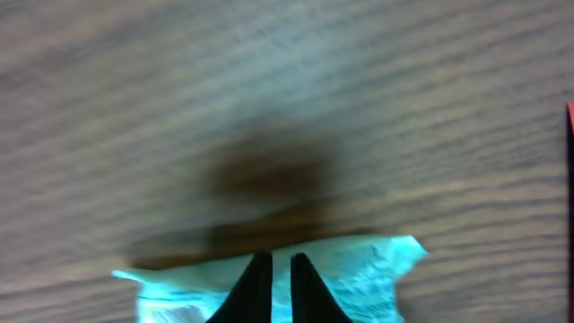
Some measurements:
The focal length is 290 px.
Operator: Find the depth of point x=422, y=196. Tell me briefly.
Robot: Estimated at 13.4 centimeters.
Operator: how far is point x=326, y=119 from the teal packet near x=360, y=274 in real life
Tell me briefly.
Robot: About 7.2 centimeters apart.
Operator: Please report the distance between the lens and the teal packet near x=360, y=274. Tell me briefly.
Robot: Somewhere near 13.1 centimeters.
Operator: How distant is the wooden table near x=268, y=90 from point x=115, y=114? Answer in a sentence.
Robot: It comes to 7.0 centimeters.
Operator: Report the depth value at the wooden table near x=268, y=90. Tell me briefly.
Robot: 13.0 centimeters, roughly.
